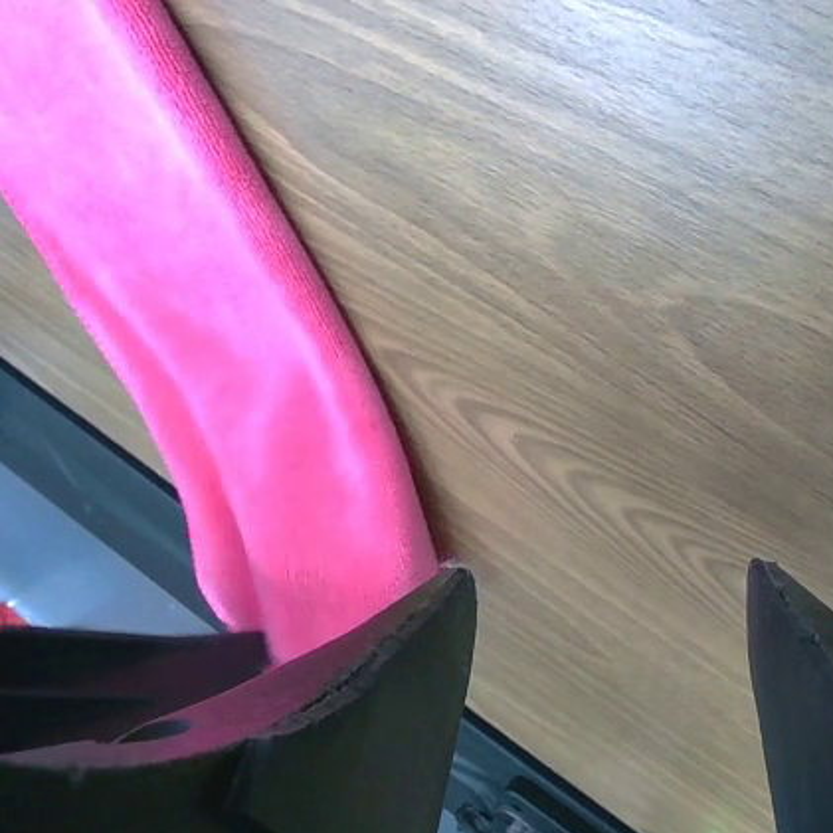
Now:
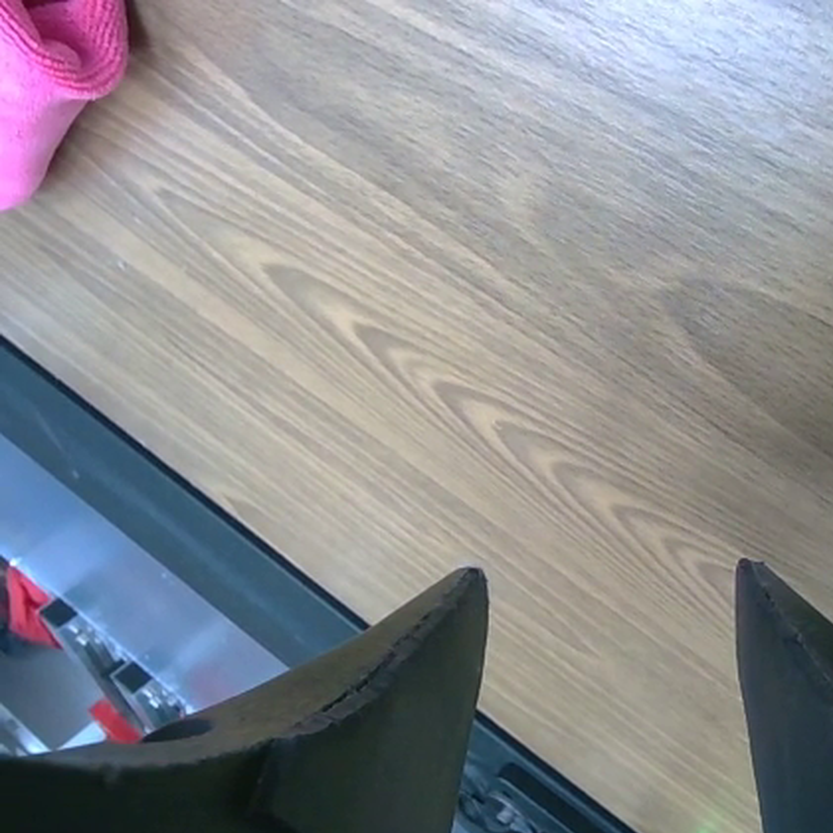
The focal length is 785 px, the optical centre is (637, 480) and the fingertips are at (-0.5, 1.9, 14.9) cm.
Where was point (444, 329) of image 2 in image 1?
[466, 350]
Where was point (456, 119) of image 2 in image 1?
[484, 161]
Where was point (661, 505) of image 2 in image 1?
[668, 505]
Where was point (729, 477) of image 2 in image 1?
[731, 476]
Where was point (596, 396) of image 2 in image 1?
[608, 406]
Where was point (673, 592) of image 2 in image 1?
[681, 590]
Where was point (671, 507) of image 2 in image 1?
[677, 507]
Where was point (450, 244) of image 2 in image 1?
[474, 271]
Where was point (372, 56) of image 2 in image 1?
[409, 107]
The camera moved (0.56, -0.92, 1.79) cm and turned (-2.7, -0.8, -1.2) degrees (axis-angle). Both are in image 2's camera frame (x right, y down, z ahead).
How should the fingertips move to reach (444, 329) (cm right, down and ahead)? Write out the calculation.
Match in image 1: (466, 350)
Lens distortion: small
Without the rotation = (466, 350) rotated by (2.7, 0.8, 1.2) degrees = (479, 309)
Parallax in x = 479 - 444 = 35 px
Pixels from centre = 479 - 637 = -158 px
Depth = (focal length * move right - pixels from centre * move ahead) / parallax = (785 * 0.56 - (-158) * 1.79) / 35 = (439.6 - (-282.82)) / 35 = 722.42 / 35 = 20.6 cm
Right of the camera = (x - centre x) * depth / focal length = (444 - 637) * 20.6 / 785 = -5.1 cm
Down from the camera = (y - centre y) * depth / focal length = (329 - 480) * 20.6 / 785 = -4.0 cm
From the fingertips = (right, down, depth) - fingertips = (-5.1, -4.0, 20.6) - (-0.5, 1.9, 14.9) = (-4.6, -5.9, 5.7) cm
Between the fingers? no
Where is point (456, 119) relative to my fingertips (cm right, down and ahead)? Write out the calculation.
Match in image 1: (484, 161)
Lens distortion: small
Without the rotation = (484, 161) rotated by (2.7, 0.8, 1.2) degrees = (500, 115)
Parallax in x = 500 - 456 = 44 px
Pixels from centre = 500 - 637 = -137 px
Depth = (focal length * move right - pixels from centre * move ahead) / parallax = (785 * 0.56 - (-137) * 1.79) / 44 = (439.6 - (-245.23)) / 44 = 684.83 / 44 = 15.6 cm
Right of the camera = (x - centre x) * depth / focal length = (456 - 637) * 15.6 / 785 = -3.6 cm
Down from the camera = (y - centre y) * depth / focal length = (119 - 480) * 15.6 / 785 = -7.2 cm
From the fingertips = (right, down, depth) - fingertips = (-3.6, -7.2, 15.6) - (-0.5, 1.9, 14.9) = (-3.1, -9.1, 0.7) cm
Between the fingers? no
